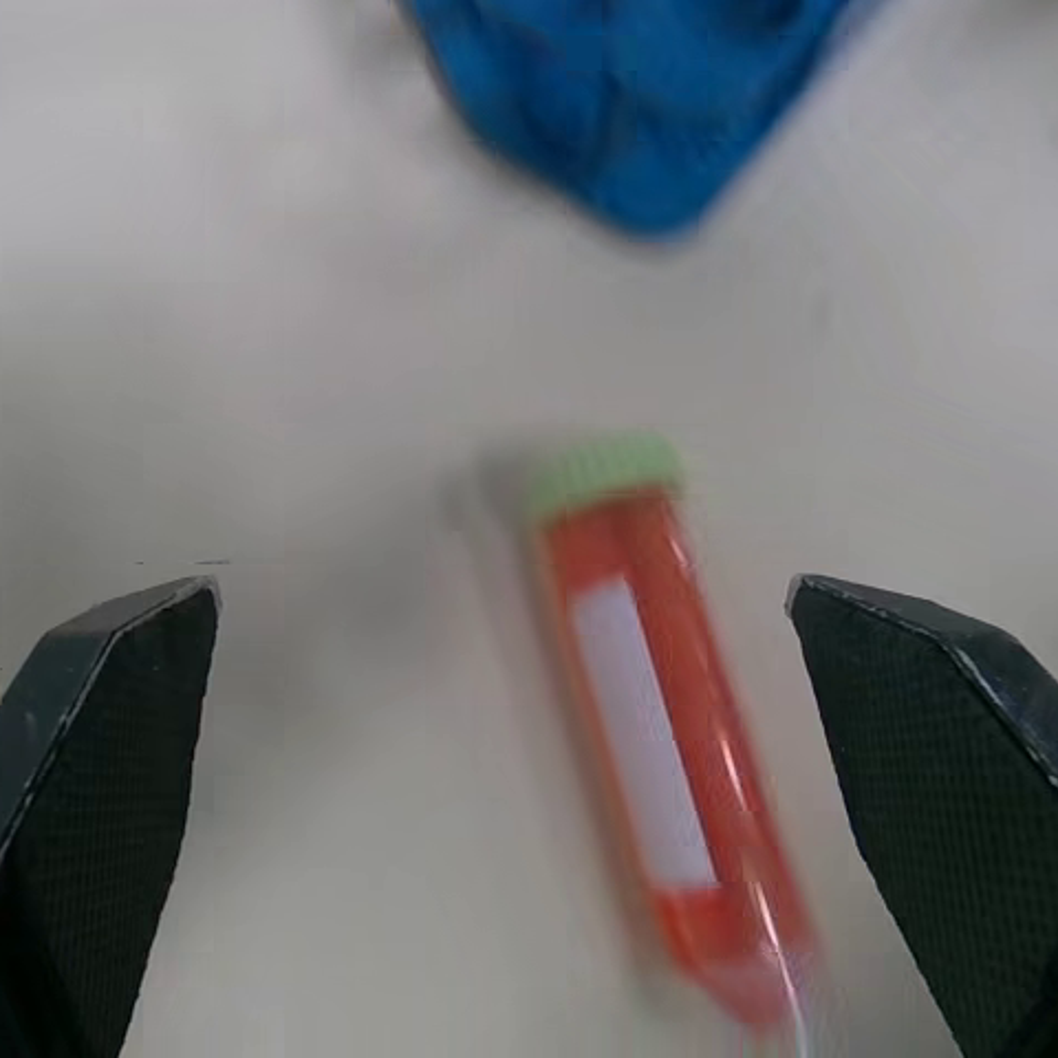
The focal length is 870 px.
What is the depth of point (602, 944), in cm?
16.4
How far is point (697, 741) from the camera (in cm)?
15.6
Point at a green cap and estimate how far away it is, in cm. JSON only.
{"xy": [609, 463], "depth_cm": 18.8}
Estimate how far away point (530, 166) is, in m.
0.220
